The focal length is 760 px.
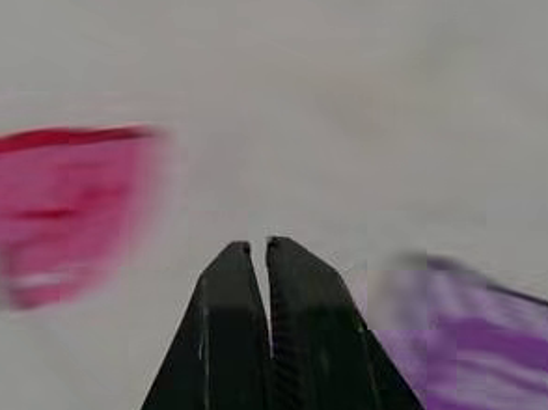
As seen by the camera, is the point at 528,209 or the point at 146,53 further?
the point at 146,53

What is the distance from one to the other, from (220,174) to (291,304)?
0.133 meters

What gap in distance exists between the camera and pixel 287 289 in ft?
0.298

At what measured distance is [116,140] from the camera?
229mm

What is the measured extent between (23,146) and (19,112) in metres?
0.016

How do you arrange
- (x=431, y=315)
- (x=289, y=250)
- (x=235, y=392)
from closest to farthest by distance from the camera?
(x=235, y=392) → (x=289, y=250) → (x=431, y=315)

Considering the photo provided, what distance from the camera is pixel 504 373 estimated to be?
0.171m

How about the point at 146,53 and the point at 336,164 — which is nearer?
the point at 336,164

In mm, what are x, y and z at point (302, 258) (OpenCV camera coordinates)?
(4, 7, 99)

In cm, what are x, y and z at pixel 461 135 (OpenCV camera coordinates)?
(5.4, -2.0, 22.5)

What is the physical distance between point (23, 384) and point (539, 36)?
7.53 inches

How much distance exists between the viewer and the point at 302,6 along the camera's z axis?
0.889ft

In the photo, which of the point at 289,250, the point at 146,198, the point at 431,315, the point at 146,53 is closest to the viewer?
the point at 289,250

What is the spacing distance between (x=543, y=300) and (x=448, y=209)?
0.115ft

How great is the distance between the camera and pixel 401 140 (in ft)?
0.736

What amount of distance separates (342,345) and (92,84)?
0.185 m

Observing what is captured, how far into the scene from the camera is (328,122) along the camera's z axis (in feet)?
0.758

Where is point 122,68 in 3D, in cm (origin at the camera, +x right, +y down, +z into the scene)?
(-5.2, -4.7, 25.2)

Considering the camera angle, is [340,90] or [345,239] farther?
[340,90]

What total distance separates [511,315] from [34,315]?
11.6 cm

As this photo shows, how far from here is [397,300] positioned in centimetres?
18.6

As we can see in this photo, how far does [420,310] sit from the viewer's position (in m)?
0.184

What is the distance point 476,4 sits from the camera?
26.7 cm
